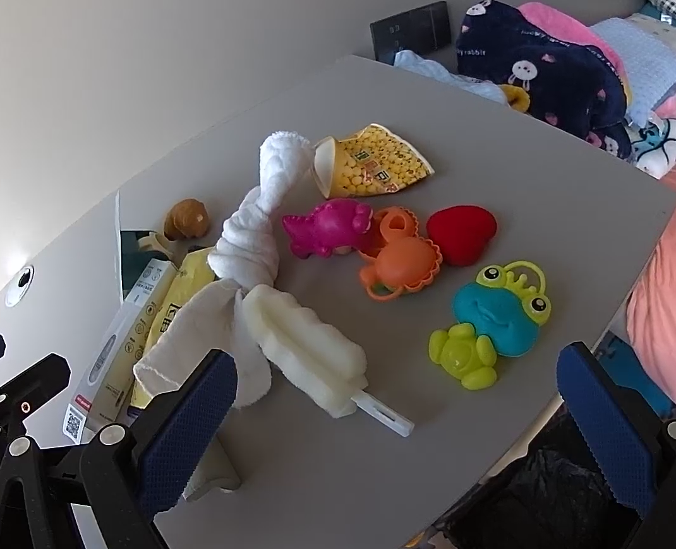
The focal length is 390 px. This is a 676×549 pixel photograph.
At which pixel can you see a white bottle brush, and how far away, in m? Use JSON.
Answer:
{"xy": [307, 347], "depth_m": 0.200}

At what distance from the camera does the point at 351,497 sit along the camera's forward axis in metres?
0.185

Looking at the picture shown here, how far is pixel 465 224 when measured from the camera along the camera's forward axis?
0.811ft

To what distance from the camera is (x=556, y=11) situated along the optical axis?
48.7 cm

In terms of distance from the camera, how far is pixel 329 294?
26.8cm

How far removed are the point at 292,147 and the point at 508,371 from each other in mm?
207

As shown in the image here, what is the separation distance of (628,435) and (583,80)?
0.539 metres

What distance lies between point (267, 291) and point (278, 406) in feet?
0.233

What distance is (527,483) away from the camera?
2.301 ft

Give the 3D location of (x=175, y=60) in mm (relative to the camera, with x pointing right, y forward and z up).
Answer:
(-210, 395, 254)

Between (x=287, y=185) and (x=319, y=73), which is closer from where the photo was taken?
(x=287, y=185)

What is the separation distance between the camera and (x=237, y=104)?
0.482m

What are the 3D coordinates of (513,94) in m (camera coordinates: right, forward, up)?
(0.239, 0.454, 0.249)

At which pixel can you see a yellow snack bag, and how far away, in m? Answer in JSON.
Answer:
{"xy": [373, 164], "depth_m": 0.322}

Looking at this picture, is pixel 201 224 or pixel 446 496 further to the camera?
pixel 201 224

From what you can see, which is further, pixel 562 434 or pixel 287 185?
pixel 562 434

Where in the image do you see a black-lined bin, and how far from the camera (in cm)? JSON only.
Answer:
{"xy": [547, 524], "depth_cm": 62.7}

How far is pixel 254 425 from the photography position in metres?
0.222

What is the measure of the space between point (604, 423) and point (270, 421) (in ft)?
0.625

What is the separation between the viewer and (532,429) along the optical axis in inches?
7.29
